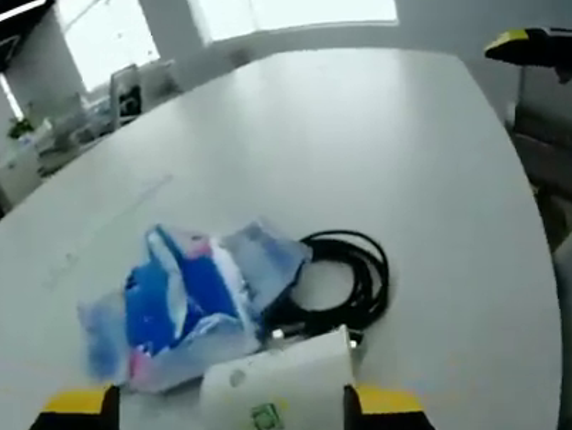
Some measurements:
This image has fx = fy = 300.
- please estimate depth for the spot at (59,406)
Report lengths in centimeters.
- About 5.9 centimeters
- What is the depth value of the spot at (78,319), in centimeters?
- About 22.4 centimeters
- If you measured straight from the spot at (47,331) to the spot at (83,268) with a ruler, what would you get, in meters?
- About 0.114 meters
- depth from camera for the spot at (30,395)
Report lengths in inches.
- About 5.4 inches
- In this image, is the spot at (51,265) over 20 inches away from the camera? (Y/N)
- N
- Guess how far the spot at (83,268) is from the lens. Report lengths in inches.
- About 11.9 inches
